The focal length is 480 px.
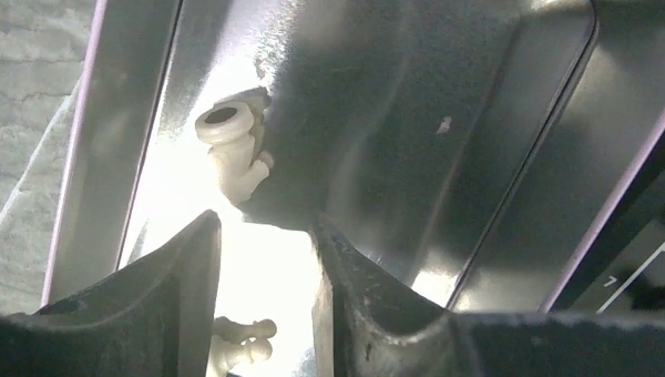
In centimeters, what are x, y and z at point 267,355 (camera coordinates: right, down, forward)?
(-2.4, 6.0, 17.5)

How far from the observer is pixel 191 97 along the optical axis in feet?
0.487

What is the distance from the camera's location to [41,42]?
0.145m

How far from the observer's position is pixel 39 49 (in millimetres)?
146

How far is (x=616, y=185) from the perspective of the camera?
102 millimetres

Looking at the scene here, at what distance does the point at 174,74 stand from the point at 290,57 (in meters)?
0.038

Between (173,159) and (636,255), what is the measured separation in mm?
141

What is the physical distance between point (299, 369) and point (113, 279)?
0.111 meters

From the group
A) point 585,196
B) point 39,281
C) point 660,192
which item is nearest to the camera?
point 585,196

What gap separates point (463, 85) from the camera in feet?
0.472

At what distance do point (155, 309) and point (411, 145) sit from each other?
0.097m

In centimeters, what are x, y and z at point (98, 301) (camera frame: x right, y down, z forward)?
(-3.9, 1.9, 7.7)

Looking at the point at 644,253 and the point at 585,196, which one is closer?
the point at 585,196

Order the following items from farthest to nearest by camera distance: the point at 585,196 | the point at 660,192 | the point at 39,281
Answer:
the point at 39,281 > the point at 660,192 > the point at 585,196

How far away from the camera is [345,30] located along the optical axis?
139 millimetres

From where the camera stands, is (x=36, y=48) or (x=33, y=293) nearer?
(x=36, y=48)

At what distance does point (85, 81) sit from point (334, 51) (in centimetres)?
7.1

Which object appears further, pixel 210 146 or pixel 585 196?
pixel 210 146

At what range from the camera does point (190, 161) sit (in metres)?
0.156

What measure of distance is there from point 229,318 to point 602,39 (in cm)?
14.9

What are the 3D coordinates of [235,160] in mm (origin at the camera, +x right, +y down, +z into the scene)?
(-30, -9, 146)

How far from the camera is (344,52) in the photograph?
5.57 inches

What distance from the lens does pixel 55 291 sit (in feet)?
0.398
